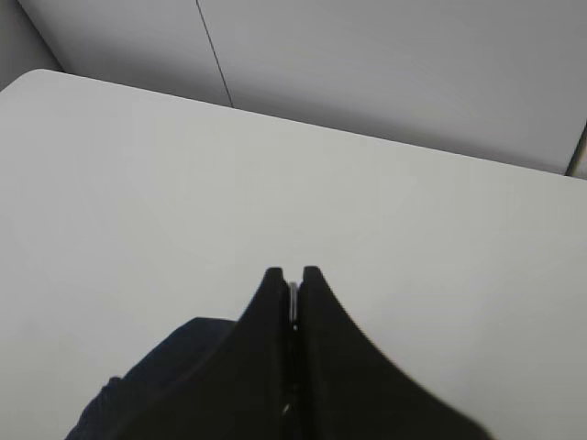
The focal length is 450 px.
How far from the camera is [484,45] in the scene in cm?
37.5

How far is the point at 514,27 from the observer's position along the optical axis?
13.77 inches

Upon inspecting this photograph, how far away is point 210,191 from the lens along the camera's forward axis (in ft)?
1.583

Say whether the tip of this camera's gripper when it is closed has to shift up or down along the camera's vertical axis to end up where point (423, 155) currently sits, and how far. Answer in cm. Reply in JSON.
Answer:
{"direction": "up", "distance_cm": 7.5}

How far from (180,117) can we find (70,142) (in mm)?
145

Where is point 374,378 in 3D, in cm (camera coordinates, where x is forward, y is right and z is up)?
(7.0, 1.2, -2.7)

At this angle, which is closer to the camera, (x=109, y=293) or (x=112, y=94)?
(x=109, y=293)

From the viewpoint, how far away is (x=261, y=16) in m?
0.473

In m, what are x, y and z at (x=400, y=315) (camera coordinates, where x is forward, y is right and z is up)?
(0.359, 0.083, -0.089)

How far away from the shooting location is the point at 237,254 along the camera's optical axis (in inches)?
16.73

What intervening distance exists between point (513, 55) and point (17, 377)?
0.489m

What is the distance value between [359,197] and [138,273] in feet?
0.736

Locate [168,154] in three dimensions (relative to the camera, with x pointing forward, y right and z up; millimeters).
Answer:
(532, -150, 58)

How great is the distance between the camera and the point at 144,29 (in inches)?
23.36

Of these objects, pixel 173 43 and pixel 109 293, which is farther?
pixel 173 43

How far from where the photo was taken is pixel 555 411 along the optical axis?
0.972 ft

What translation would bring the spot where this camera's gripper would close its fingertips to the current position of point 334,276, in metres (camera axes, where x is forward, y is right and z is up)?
(0.271, 0.035, -0.038)

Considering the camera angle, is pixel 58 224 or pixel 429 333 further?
pixel 58 224

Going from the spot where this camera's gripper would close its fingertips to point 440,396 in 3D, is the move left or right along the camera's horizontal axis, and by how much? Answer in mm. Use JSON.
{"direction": "right", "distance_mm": 102}

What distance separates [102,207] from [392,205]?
31.1 centimetres

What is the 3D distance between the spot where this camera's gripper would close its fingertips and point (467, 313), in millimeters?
272

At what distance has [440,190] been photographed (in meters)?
0.430

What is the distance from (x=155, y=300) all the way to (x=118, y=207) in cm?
13.5

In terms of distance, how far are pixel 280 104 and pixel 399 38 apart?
196 mm

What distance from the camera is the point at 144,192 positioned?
19.64 inches
